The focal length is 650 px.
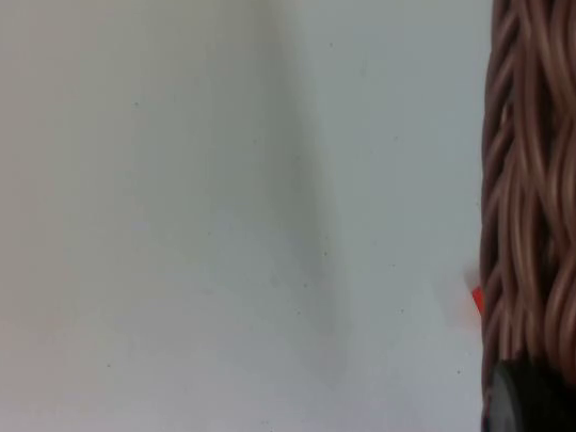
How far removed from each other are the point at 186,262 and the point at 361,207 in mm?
117

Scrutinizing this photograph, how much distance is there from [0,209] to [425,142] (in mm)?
259

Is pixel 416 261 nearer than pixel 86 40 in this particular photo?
No

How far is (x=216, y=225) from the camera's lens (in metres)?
0.354

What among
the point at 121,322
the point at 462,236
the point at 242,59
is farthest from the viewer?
the point at 462,236

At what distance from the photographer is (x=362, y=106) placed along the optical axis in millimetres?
412

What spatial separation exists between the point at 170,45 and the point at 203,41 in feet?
0.064

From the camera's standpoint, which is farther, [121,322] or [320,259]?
[320,259]

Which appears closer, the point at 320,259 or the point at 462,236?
the point at 320,259

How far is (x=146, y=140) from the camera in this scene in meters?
0.344

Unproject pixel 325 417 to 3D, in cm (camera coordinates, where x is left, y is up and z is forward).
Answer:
(-2.1, -11.4, 36.8)

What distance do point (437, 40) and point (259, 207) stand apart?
0.185 m

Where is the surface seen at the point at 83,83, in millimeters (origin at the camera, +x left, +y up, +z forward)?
(102, 66, 334)

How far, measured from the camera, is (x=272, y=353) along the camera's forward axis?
0.359 metres

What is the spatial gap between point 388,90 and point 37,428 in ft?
0.918

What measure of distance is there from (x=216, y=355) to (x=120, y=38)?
0.172 m

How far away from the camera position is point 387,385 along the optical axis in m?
0.390

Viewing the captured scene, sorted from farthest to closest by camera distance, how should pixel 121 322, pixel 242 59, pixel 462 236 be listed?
1. pixel 462 236
2. pixel 242 59
3. pixel 121 322

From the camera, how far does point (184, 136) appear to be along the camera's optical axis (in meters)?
0.353

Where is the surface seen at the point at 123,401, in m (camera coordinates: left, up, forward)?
(0.080, -0.090, 0.320)

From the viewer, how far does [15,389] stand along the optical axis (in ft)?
0.982

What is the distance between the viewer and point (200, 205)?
352mm

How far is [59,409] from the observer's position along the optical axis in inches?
12.05
